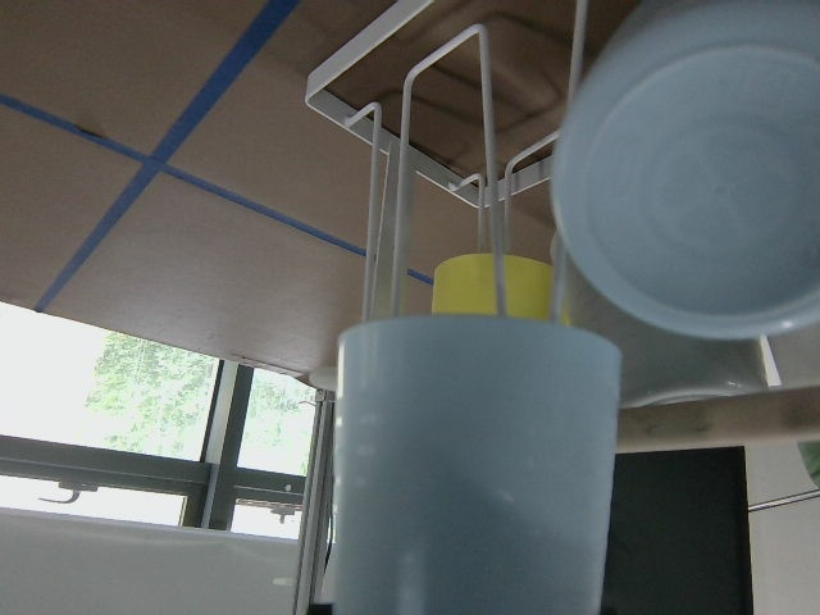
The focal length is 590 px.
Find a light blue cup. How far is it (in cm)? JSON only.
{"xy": [477, 426], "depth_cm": 10.0}
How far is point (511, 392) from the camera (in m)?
0.101
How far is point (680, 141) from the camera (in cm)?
9.5
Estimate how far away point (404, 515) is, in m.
0.101
